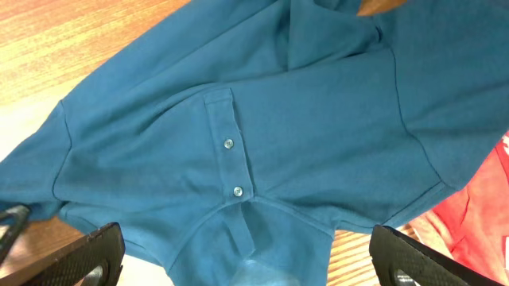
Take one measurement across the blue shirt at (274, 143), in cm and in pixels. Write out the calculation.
Physical size ≈ 56.1 cm
Edge pixels: (21, 143), (495, 143)
Size in pixels = 495 - 21 = 474 px
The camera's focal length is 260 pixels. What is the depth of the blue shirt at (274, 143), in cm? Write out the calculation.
Depth = focal length * physical size / size in pixels = 260 * 56.1 / 474 = 30.8 cm
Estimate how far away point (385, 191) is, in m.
0.293
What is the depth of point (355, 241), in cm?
29.6
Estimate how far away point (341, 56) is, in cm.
32.8
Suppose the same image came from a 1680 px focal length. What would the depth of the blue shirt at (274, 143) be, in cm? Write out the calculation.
Depth = focal length * physical size / size in pixels = 1680 * 56.1 / 474 = 198.8 cm
